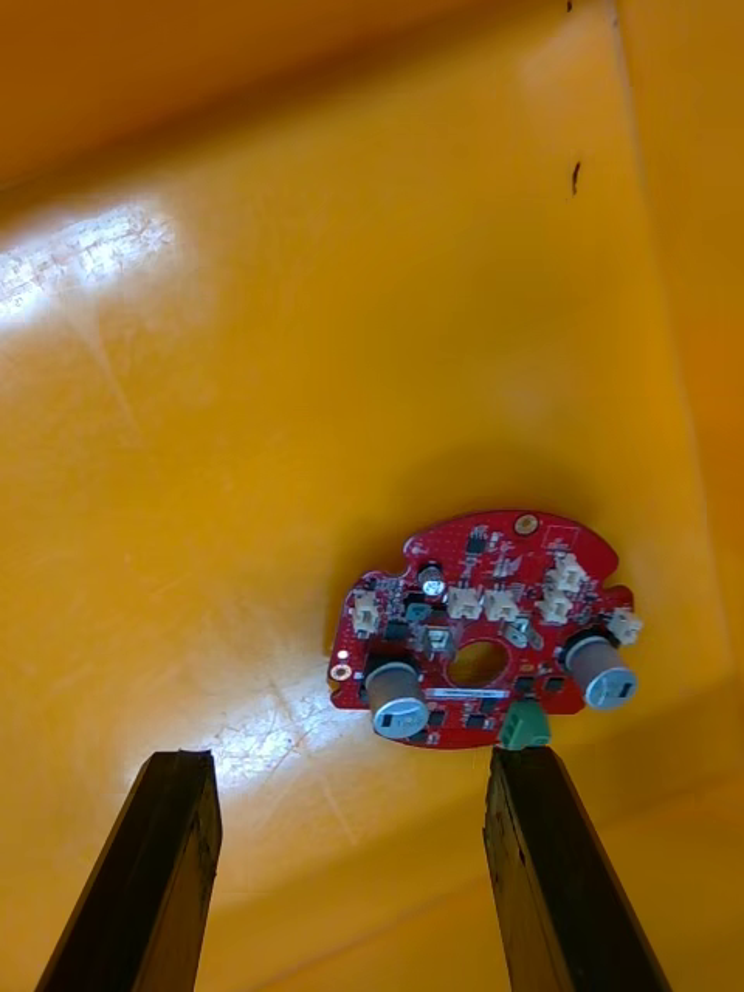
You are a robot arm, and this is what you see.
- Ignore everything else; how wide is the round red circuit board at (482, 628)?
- Approx. 3.6 inches.
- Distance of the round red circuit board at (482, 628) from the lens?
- Approx. 7.1 inches.
